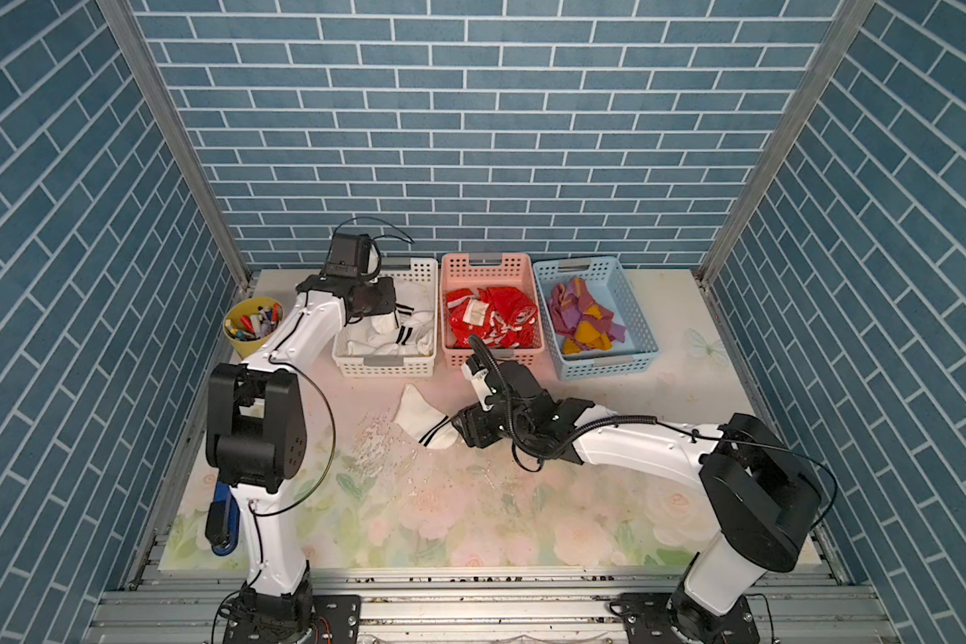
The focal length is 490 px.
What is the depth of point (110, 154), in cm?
79.6
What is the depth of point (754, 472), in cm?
52.2
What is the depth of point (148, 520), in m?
0.894
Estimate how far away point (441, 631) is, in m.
0.749
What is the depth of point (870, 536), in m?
0.793
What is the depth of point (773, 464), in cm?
48.6
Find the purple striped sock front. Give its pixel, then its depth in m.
(584, 325), 1.050 m
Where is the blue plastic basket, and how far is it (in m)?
(603, 278), 1.197 m
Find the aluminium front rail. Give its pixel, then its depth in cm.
(417, 613), 76.7 cm
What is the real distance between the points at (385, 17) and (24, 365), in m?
0.736
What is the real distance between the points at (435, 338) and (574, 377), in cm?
30.1
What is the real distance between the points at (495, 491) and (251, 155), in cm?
82.9
